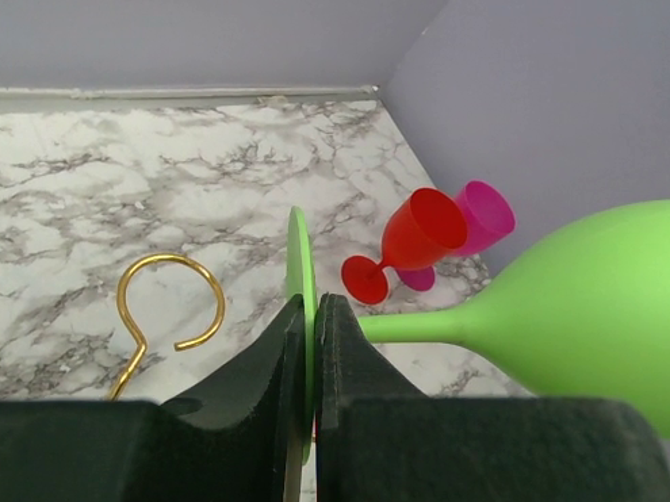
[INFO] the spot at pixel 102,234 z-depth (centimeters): 57
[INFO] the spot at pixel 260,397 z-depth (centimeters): 8
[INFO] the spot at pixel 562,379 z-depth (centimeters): 16
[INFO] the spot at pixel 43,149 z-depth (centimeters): 59
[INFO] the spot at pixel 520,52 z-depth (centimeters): 81
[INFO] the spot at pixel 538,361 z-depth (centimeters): 16
